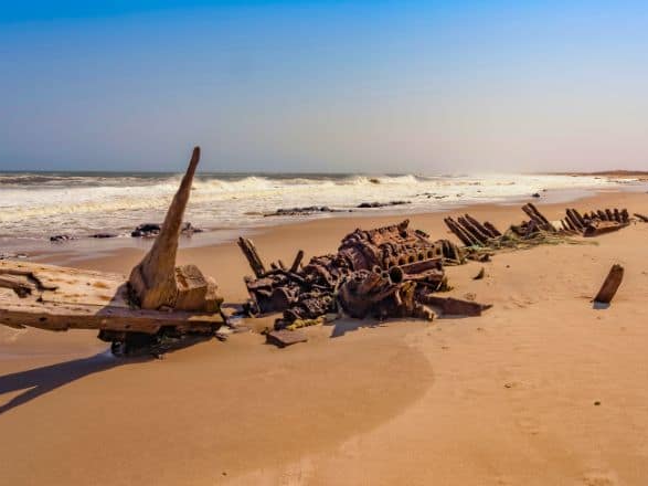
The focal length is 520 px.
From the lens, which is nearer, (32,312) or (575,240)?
(32,312)

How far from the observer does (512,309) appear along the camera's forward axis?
22.4ft

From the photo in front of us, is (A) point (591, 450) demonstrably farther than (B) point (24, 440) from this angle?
No

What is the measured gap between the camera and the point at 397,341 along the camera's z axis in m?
5.94

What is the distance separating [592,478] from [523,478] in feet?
1.37

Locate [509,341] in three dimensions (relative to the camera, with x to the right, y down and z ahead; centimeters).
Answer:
(203, 108, 558)

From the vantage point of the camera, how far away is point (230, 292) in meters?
9.70

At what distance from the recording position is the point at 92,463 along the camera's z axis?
147 inches

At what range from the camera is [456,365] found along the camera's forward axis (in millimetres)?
5094

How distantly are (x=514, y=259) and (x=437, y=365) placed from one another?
223 inches

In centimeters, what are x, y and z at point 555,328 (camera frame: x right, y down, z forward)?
(269, 99, 589)

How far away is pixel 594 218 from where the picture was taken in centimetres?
1459

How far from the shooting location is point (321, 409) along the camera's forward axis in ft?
14.2

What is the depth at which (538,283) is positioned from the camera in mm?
8098

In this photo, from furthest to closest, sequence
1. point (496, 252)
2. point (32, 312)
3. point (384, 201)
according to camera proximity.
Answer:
1. point (384, 201)
2. point (496, 252)
3. point (32, 312)

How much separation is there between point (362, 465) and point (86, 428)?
2.32 metres

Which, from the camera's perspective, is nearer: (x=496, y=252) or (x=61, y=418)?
(x=61, y=418)

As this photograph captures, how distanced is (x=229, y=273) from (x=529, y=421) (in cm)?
824

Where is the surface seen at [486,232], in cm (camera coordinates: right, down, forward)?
(401, -26, 1262)

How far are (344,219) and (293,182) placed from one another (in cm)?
4152

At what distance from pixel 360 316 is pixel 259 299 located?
69.9 inches

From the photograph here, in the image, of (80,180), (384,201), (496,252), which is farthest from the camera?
(80,180)

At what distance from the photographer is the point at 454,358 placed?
5280mm
